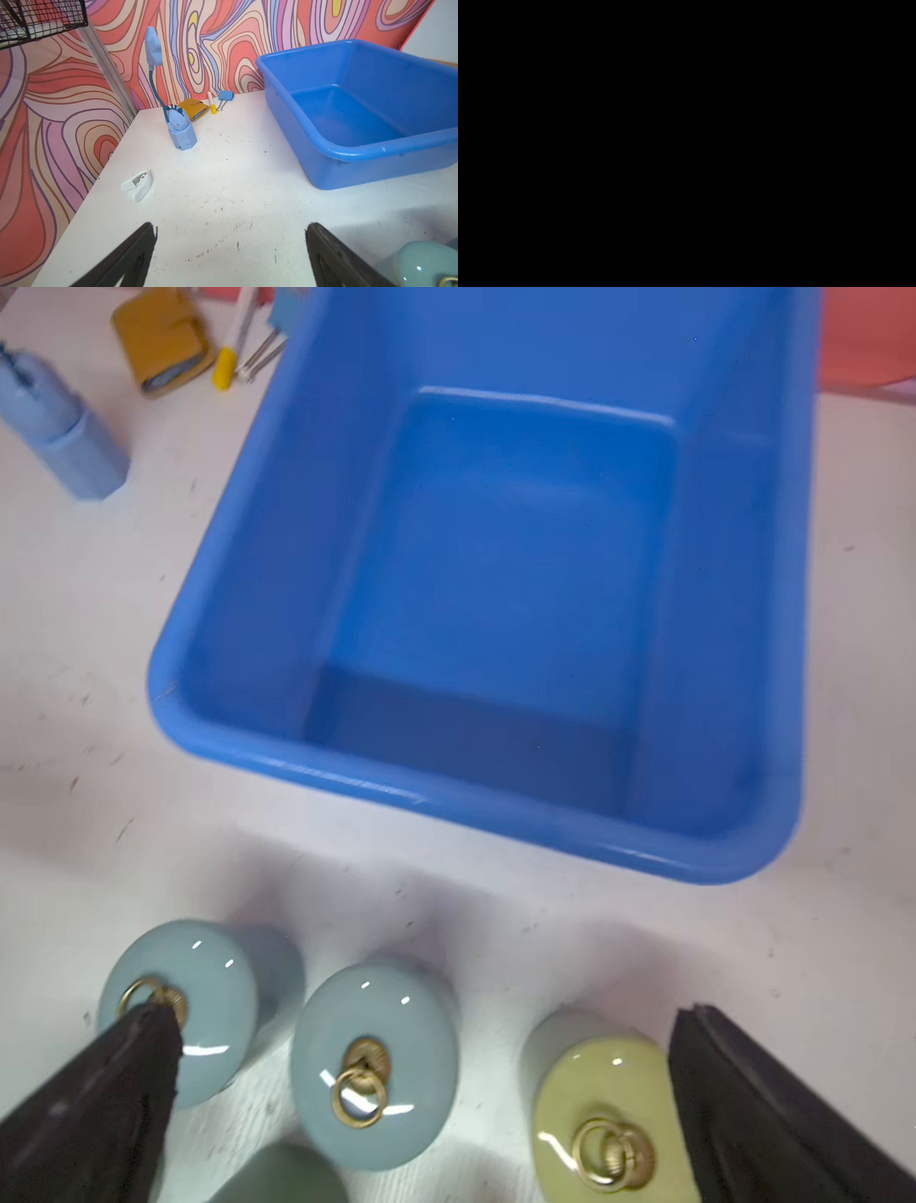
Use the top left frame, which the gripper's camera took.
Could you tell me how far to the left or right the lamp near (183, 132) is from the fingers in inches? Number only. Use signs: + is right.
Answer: -4.4
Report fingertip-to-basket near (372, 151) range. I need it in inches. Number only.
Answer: 7.4
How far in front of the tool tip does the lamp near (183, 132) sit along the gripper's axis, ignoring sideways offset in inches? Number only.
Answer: 11.4
